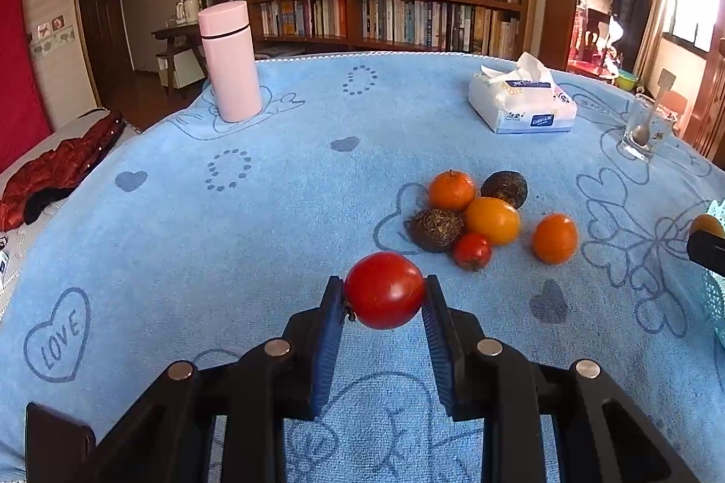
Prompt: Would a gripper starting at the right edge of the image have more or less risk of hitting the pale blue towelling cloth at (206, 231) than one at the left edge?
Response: less

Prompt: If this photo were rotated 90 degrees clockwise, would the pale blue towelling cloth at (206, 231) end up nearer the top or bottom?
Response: top

